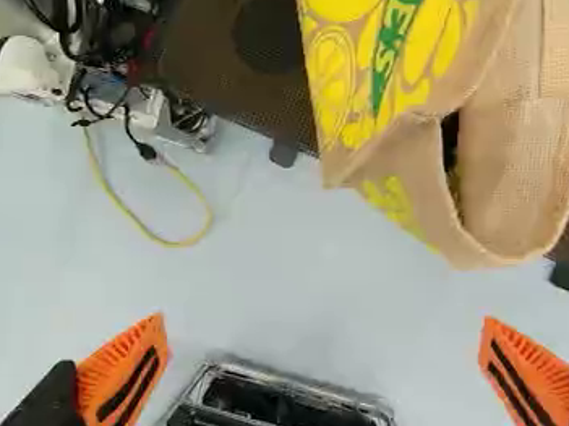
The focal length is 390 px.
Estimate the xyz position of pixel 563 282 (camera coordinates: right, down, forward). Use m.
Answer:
(0.797, 0.199, 1.019)

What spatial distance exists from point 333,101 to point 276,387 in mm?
886

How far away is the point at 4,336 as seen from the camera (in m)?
1.20

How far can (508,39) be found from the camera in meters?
0.20

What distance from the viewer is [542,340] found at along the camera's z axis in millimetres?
1045

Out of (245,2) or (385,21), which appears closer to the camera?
(385,21)

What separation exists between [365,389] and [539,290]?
0.59 meters

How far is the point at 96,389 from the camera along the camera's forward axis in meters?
0.13

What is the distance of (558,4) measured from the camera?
192mm

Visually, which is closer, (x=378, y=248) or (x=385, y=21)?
(x=385, y=21)

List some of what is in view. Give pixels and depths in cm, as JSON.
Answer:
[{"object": "floor", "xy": [253, 253], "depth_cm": 112.7}]

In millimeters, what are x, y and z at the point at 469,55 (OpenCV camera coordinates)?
(95, -80, 196)

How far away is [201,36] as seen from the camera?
0.48 m

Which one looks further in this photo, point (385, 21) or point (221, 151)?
point (221, 151)

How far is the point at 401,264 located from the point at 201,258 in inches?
22.67

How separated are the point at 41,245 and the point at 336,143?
112.1 centimetres

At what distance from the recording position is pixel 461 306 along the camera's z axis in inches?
42.05

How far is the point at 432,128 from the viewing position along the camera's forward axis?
0.575 ft
